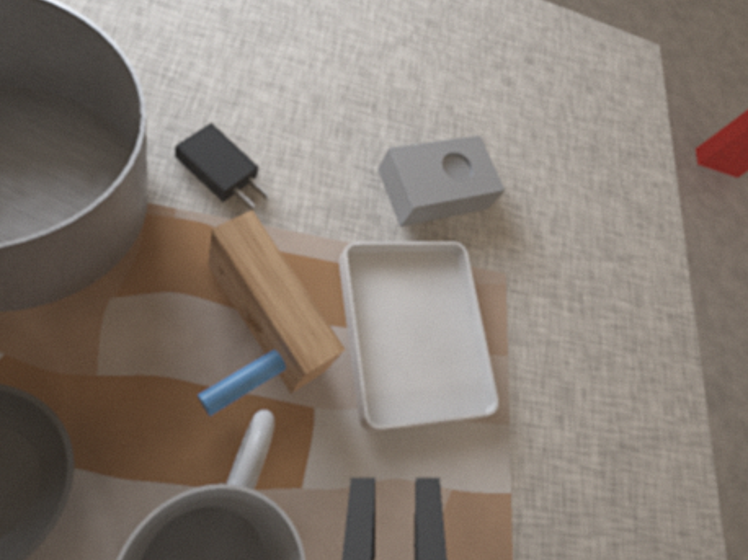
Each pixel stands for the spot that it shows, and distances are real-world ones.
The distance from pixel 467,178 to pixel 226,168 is 17 centimeters.
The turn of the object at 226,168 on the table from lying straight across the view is 41°.
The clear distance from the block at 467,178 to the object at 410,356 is 2 centimeters.
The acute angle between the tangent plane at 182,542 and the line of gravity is 90°.
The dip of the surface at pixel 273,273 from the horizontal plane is 0°.
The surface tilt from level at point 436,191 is 0°.
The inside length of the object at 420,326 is 12 centimeters.
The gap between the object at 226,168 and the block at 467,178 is 9 centimeters.
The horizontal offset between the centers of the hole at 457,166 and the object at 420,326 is 12 centimeters.
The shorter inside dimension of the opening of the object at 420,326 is 9 centimeters.
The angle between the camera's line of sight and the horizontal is 63°.
